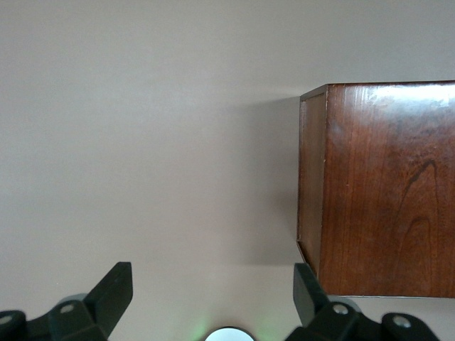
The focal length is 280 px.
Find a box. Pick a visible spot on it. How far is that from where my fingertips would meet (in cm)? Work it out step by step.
Where the fingertips would meet: pixel (212, 277), depth ≈ 16.4 cm
Box: pixel (384, 192), depth ≈ 42.1 cm
Forward = object depth − fingertip depth = 42.1 − 16.4 = 25.7 cm
Right of the fingertips ≈ 24.8 cm
Down from the fingertips ≈ -3.4 cm
Distance = √(forward² + right² + down²) = √(25.7² + 24.8² + (-3.4)²) = 35.9 cm
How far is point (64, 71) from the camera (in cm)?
63.2
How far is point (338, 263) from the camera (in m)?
0.448
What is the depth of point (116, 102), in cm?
63.7
